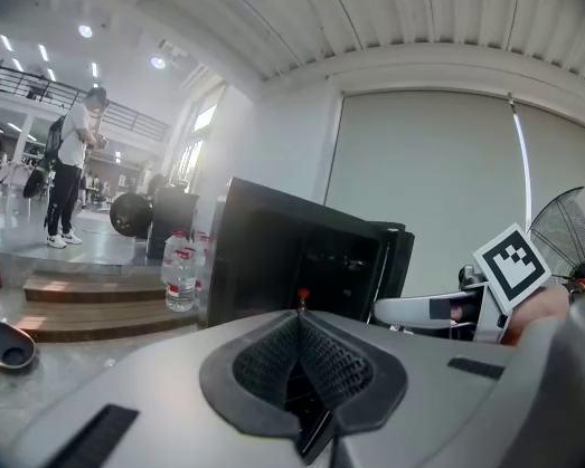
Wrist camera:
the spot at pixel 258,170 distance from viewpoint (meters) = 2.1
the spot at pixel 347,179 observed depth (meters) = 1.8
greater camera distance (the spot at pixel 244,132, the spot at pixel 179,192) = spot at pixel 244,132
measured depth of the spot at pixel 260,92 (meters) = 2.3
